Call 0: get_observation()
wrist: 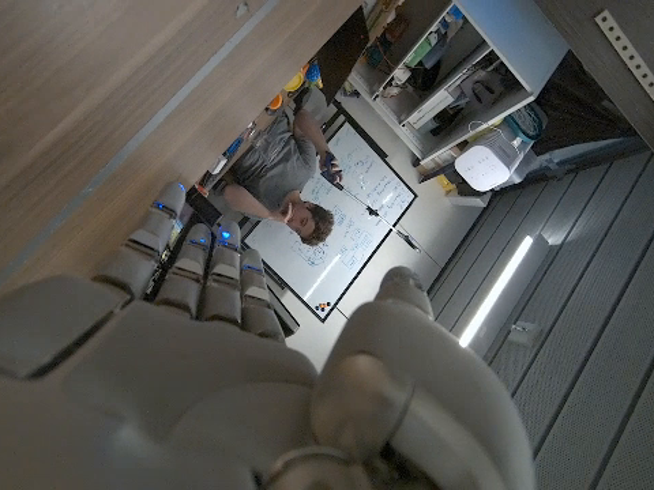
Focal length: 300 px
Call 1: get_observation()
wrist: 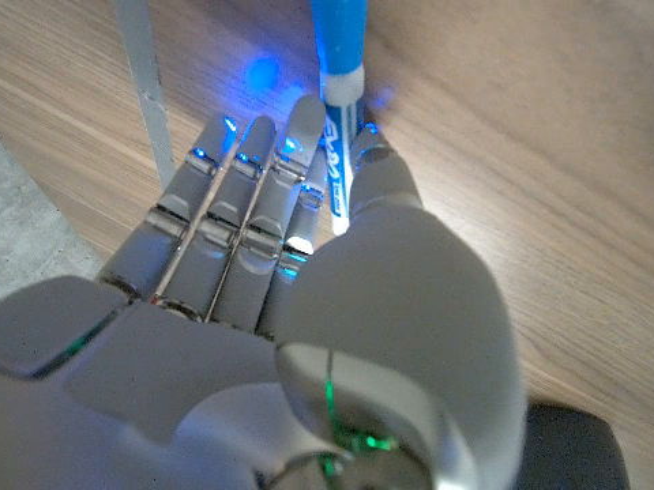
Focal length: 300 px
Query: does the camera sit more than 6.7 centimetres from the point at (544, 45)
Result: Yes
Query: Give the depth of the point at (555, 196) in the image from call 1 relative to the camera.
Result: 17 centimetres
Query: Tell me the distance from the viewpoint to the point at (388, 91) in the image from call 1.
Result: 15 centimetres
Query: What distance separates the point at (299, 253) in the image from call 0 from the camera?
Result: 223 centimetres
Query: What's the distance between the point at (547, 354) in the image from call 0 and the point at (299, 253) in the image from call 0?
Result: 151 centimetres
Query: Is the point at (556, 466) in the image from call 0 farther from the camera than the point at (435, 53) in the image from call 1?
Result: Yes
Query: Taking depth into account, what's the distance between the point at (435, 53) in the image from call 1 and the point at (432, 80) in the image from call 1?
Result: 1 centimetre
